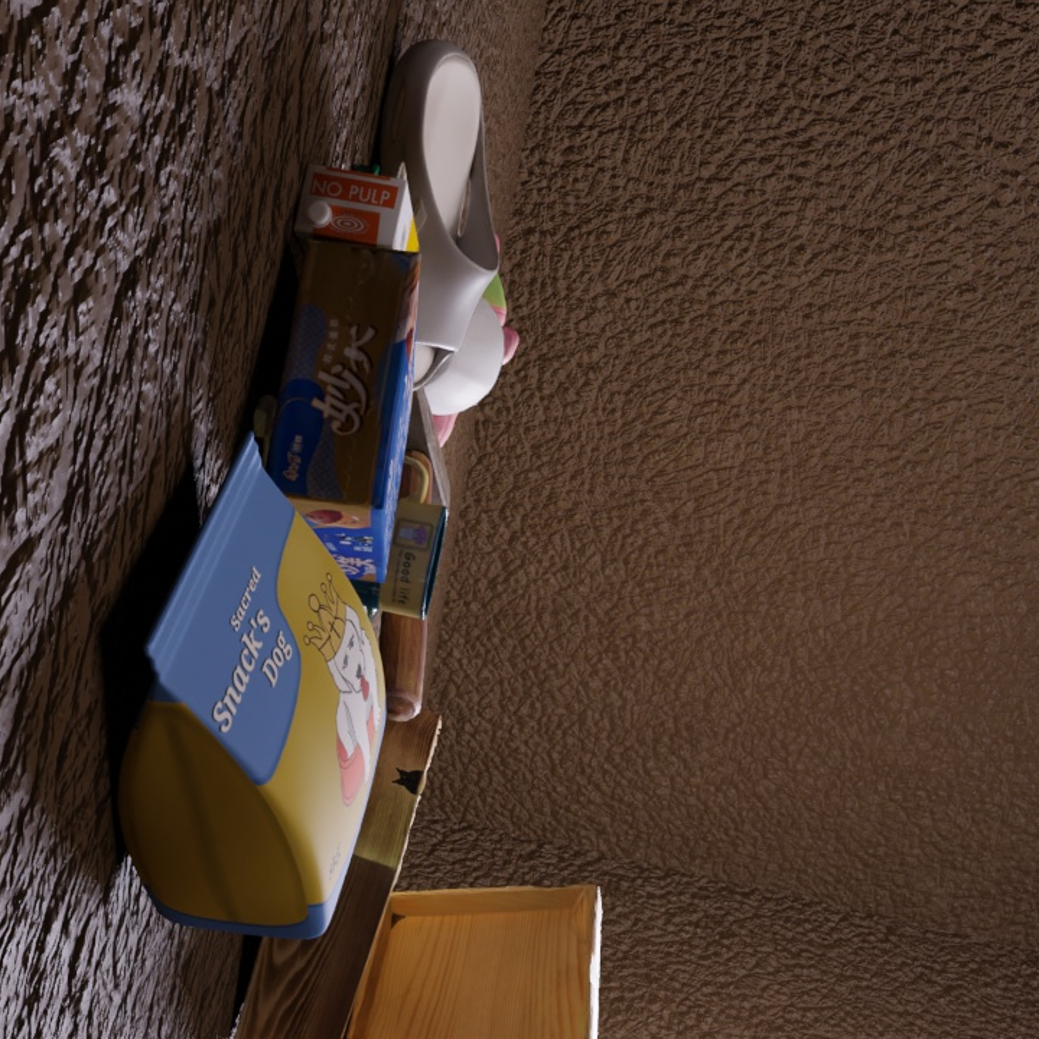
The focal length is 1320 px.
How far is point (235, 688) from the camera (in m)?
0.607
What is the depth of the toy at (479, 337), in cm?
123.9
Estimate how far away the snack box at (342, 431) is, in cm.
82.3
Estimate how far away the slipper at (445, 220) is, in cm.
100.3
